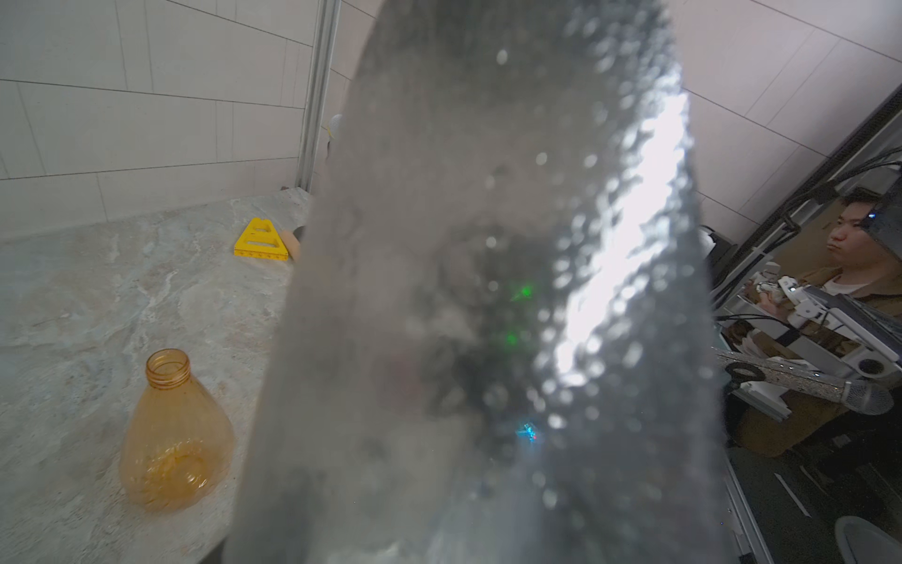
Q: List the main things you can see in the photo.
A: I can see a blurry, shiny grey object close to the camera, an amber bottle, a yellow triangular item, a marbled surface, pale wall panels and a person at the right.
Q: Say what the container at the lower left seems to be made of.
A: It seems to be made of translucent plastic or glass.
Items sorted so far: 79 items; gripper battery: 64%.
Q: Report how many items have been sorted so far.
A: So far, 79 items have been sorted.
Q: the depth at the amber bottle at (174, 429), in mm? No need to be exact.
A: 302 mm
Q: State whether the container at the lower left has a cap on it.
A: It has no cap on, so its mouth is open.
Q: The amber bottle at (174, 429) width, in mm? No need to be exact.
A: 110 mm
